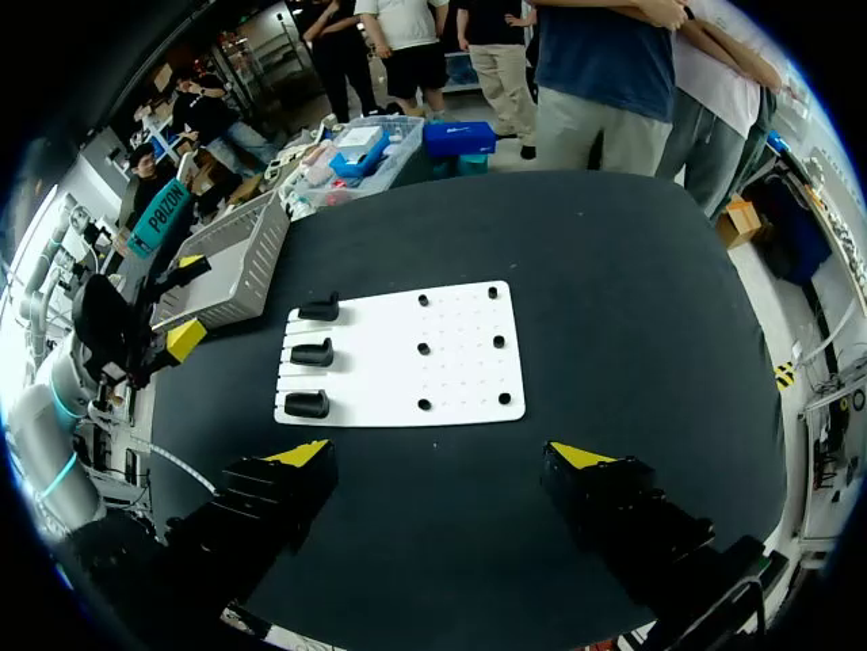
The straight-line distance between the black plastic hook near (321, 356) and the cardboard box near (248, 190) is 1.799 meters.
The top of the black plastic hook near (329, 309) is 0.038 meters above the table.
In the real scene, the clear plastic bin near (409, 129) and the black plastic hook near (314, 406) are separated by 0.797 meters, point to point.
